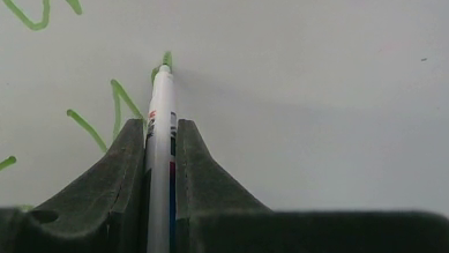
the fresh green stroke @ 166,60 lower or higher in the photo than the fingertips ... higher
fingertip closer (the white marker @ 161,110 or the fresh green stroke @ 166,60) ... white marker
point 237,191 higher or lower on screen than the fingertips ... lower
